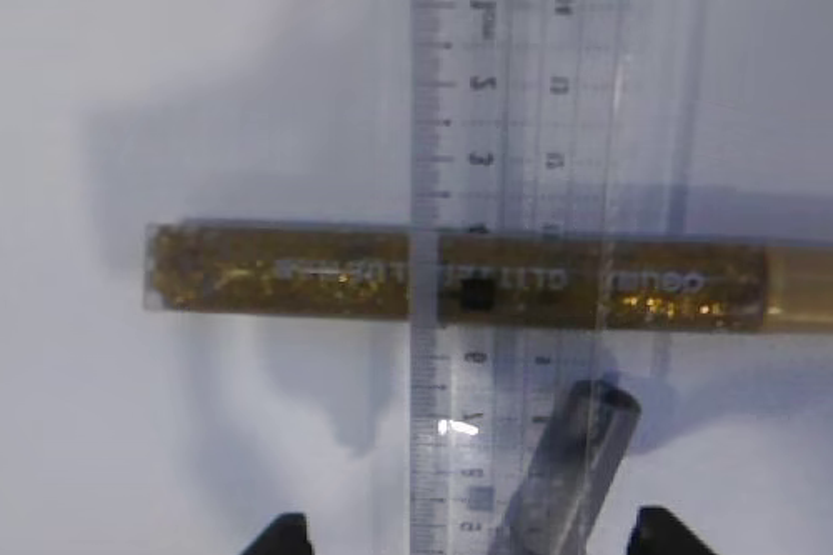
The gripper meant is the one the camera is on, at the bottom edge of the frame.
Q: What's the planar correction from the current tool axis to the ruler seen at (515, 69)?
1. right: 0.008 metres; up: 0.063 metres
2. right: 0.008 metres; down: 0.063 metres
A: 1
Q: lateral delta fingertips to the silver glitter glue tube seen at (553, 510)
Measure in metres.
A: Right: 0.015 metres.
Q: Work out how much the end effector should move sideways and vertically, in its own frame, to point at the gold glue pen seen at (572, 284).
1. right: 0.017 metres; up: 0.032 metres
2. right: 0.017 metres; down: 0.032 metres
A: 1
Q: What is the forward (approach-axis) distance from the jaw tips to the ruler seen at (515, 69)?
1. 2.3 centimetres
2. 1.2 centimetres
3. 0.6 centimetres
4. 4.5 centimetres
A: 1
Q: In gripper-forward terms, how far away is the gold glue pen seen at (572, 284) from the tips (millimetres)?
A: 20 millimetres.
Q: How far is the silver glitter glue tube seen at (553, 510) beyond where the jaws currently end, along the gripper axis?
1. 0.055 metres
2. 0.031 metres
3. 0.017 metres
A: 3
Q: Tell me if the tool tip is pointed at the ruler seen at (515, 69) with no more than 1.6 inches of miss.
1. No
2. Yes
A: 1
